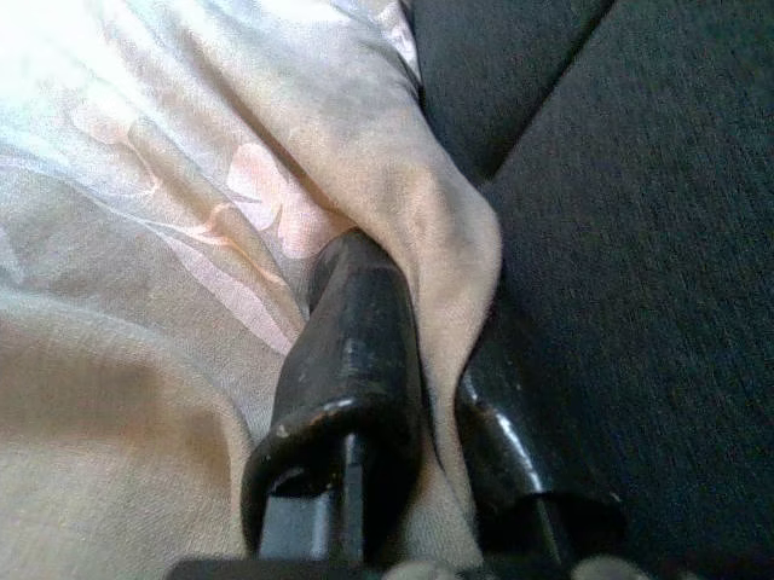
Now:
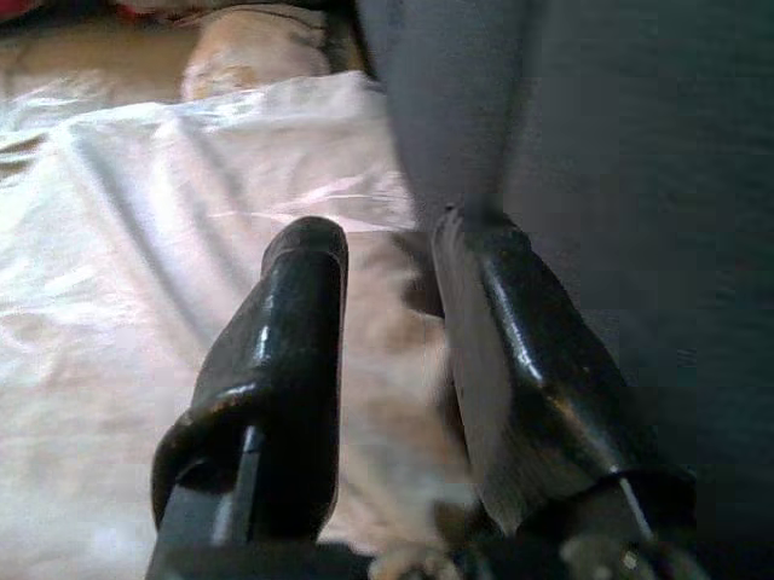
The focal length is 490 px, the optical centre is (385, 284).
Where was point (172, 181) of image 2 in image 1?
out of view
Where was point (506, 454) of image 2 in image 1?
on the gripper
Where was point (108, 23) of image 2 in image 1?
out of view
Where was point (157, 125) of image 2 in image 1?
out of view
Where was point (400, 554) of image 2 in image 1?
on the gripper
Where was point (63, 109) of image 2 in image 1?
out of view
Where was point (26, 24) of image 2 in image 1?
out of view
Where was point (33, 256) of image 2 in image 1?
out of view
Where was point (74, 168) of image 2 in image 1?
out of view
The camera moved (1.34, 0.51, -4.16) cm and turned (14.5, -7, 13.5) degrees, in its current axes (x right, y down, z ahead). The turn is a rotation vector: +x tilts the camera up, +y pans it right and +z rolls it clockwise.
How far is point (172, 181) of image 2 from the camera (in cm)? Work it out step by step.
Match in image 1: out of view, so can't triangulate
Depth by eye ≈ 37.9 cm
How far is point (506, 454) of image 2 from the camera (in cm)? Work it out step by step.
Match in image 1: it moves with the camera, so can't triangulate
Depth by eye ≈ 6.4 cm
